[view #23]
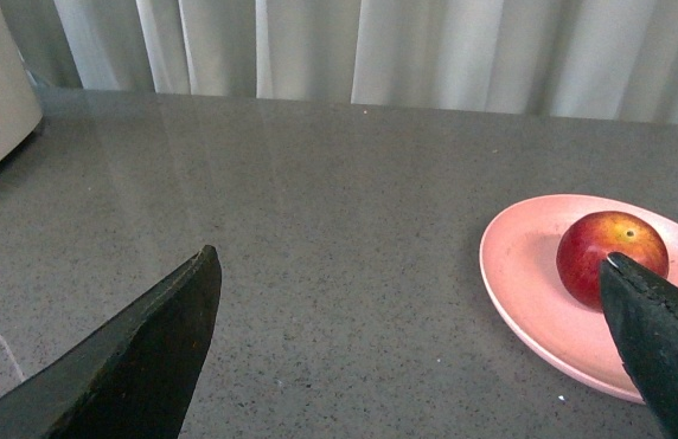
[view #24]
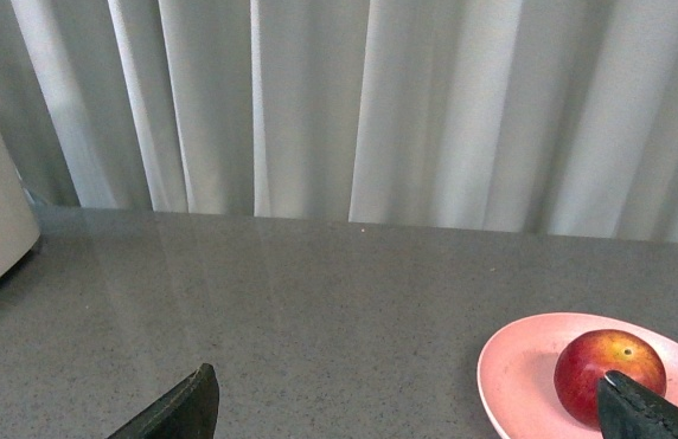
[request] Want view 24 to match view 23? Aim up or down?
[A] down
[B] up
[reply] A
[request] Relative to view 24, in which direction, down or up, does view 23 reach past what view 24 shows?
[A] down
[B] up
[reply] A
